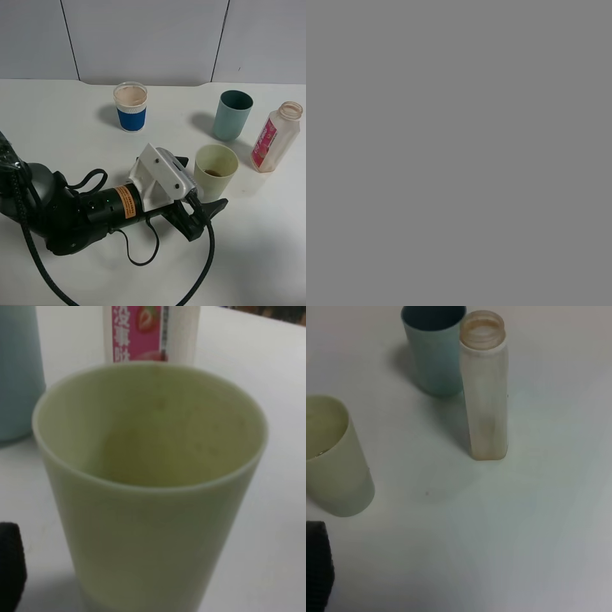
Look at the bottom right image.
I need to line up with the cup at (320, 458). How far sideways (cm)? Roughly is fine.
12 centimeters left
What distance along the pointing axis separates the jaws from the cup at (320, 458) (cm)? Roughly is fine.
17 centimeters
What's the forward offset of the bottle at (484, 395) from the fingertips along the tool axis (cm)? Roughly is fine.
23 centimeters
